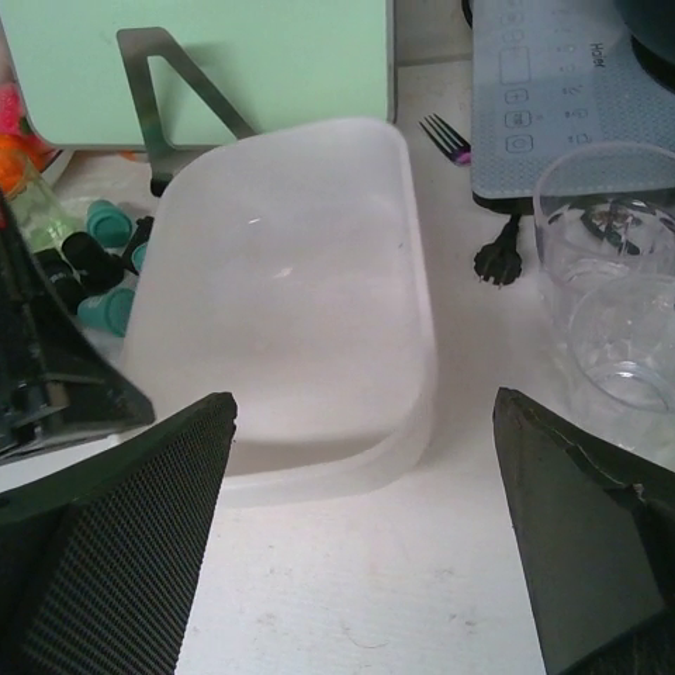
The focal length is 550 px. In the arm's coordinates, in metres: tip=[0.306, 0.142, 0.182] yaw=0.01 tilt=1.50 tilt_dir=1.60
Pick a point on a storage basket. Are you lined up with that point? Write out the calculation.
Storage basket: at (290, 296)
Spot straight below the gripper: (429, 561)
Gap right in the image ≈ -0.083 m
Gap up in the image ≈ 0.178 m
Image right, in the arm's axes = (cos(yaw), sin(yaw)) = (cos(0.01), sin(0.01)) = (1.000, 0.010)
Image up, in the arm's axes = (-sin(yaw), cos(yaw)) = (-0.010, 1.000)
Move = gap right × image right + gap up × image up = -0.083 × (1.000, 0.010) + 0.178 × (-0.010, 1.000) = (-0.085, 0.177) m
Target = tip + move = (0.306, 0.142) + (-0.085, 0.177) = (0.221, 0.319) m
Distance to move = √((-0.085)² + 0.177²) = 0.196 m
Lined up (within 0.02 m)? 0.196 ≥ 0.02, so no
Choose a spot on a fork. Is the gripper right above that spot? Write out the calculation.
Fork: at (445, 137)
Spot straight below the gripper: (429, 561)
Gap right in the image ≈ 0.038 m
Gap up in the image ≈ 0.328 m
Image right, in the arm's axes = (cos(yaw), sin(yaw)) = (cos(0.01), sin(0.01)) = (1.000, 0.010)
Image up, in the arm's axes = (-sin(yaw), cos(yaw)) = (-0.010, 1.000)
Move = gap right × image right + gap up × image up = 0.038 × (1.000, 0.010) + 0.328 × (-0.010, 1.000) = (0.035, 0.328) m
Target = tip + move = (0.306, 0.142) + (0.035, 0.328) = (0.341, 0.470) m
Distance to move = √(0.035² + 0.328²) = 0.330 m
Lined up (within 0.02 m)? 0.330 ≥ 0.02, so no
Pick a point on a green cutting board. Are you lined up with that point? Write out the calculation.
Green cutting board: at (297, 63)
Spot straight below the gripper: (429, 561)
Gap right in the image ≈ -0.056 m
Gap up in the image ≈ 0.309 m
Image right, in the arm's axes = (cos(yaw), sin(yaw)) = (cos(0.01), sin(0.01)) = (1.000, 0.010)
Image up, in the arm's axes = (-sin(yaw), cos(yaw)) = (-0.010, 1.000)
Move = gap right × image right + gap up × image up = -0.056 × (1.000, 0.010) + 0.309 × (-0.010, 1.000) = (-0.059, 0.308) m
Target = tip + move = (0.306, 0.142) + (-0.059, 0.308) = (0.247, 0.450) m
Distance to move = √((-0.059)² + 0.308²) = 0.314 m
Lined up (within 0.02 m)? 0.314 ≥ 0.02, so no
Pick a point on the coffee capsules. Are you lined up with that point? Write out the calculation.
Coffee capsules: at (106, 260)
Spot straight below the gripper: (429, 561)
Gap right in the image ≈ -0.237 m
Gap up in the image ≈ 0.232 m
Image right, in the arm's axes = (cos(yaw), sin(yaw)) = (cos(0.01), sin(0.01)) = (1.000, 0.010)
Image up, in the arm's axes = (-sin(yaw), cos(yaw)) = (-0.010, 1.000)
Move = gap right × image right + gap up × image up = -0.237 × (1.000, 0.010) + 0.232 × (-0.010, 1.000) = (-0.239, 0.230) m
Target = tip + move = (0.306, 0.142) + (-0.239, 0.230) = (0.067, 0.372) m
Distance to move = √((-0.239)² + 0.230²) = 0.332 m
Lined up (within 0.02 m)? 0.332 ≥ 0.02, so no
